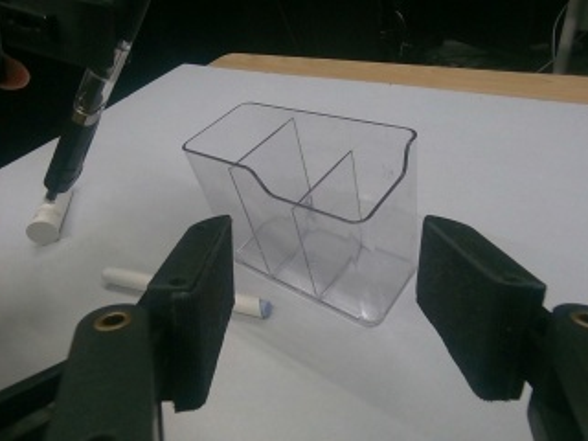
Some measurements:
Question: dist the white stick seen at (48, 221) to the pen seen at (83, 111)? Tell me briefly.
Answer: roughly 24.9 centimeters

Question: Using depth, how far is pixel (348, 395) from pixel (429, 153)? Tell me briefly.
Answer: They're about 23.2 centimeters apart.

Question: Answer this for the image: the pen seen at (83, 111) closer to the camera than the white stick seen at (48, 221)? Yes or no?
Answer: yes

Question: Need the closer of pixel (197, 74) and pixel (144, 160) to the camera. Tell me briefly.
Answer: It looks like pixel (144, 160) is nearer.

Question: Give me the difference in range between pixel (517, 98) and pixel (348, 395), the first being farther. Tell me briefly.
Answer: It's 18.6 centimeters deeper.

